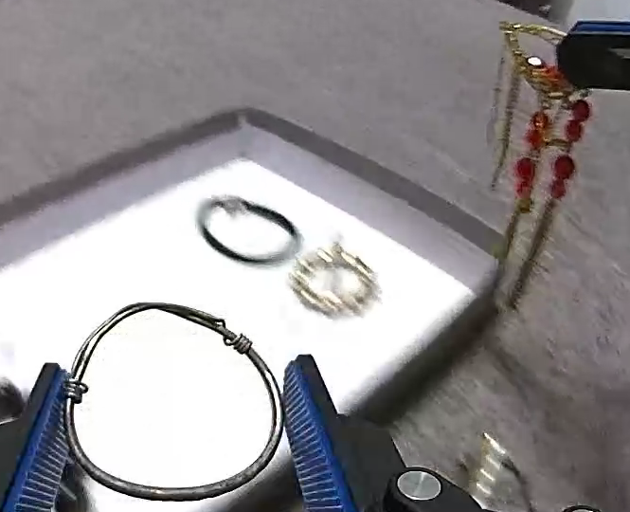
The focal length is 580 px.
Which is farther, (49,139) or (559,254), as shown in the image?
(49,139)

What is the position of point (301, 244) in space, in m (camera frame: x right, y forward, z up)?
(-0.007, 0.303, 0.006)

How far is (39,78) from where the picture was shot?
1.512ft

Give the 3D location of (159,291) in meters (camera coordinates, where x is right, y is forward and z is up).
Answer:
(-0.073, 0.268, -0.017)

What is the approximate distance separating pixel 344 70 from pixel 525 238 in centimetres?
25.5

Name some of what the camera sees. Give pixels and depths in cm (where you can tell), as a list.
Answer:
- small gold link bracelet [335, 281]
- black elastic ring [248, 228]
- white floor [134, 255]: 28.7 cm
- thin silver wire bangle [182, 404]

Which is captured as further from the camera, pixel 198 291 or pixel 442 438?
pixel 198 291

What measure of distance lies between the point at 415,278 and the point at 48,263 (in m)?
0.186

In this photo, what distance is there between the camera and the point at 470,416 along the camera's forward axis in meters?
0.231

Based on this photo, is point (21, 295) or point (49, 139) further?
point (49, 139)

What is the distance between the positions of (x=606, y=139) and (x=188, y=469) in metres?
0.453

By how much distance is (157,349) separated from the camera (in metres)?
0.134

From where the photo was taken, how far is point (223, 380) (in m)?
0.134

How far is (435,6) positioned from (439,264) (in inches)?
20.80

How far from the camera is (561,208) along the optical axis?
356 millimetres

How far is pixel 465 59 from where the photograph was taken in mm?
547

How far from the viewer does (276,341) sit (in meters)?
0.250

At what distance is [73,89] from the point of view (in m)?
0.443
